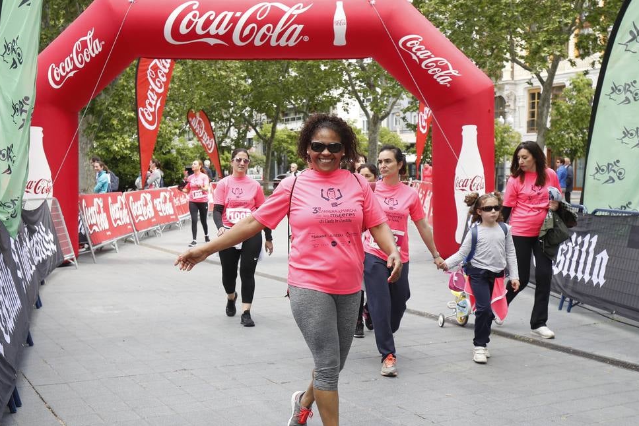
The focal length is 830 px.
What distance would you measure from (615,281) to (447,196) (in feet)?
15.6

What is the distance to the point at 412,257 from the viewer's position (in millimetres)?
15270

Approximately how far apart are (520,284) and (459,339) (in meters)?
0.80

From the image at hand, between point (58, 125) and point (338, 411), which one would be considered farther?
point (58, 125)

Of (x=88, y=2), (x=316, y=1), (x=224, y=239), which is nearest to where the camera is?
(x=224, y=239)

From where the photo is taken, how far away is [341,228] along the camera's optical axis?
451 cm

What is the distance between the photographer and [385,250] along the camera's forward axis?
469 centimetres

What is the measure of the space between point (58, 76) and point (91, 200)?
426 centimetres

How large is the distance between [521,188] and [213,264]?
7.42 meters

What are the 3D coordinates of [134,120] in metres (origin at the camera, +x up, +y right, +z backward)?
(2.92, -5.83, -26.54)

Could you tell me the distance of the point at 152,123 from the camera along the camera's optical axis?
59.8 ft

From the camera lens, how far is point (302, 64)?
41.7 metres

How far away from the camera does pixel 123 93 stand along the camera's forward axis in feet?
85.8

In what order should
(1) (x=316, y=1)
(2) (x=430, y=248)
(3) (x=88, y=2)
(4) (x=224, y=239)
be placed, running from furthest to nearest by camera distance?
(3) (x=88, y=2), (1) (x=316, y=1), (2) (x=430, y=248), (4) (x=224, y=239)

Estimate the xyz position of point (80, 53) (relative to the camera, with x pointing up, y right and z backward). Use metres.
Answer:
(2.29, -3.43, -12.10)

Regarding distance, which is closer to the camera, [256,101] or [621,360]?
[621,360]

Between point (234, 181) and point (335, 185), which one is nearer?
point (335, 185)

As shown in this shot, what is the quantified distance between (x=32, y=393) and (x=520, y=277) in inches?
179

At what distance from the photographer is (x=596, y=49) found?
25366 millimetres

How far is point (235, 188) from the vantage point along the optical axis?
9.23 meters

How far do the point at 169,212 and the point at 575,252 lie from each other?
15052mm

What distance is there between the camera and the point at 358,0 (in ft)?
40.1

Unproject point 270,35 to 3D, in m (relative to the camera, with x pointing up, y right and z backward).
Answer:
(2.54, -0.69, -12.04)
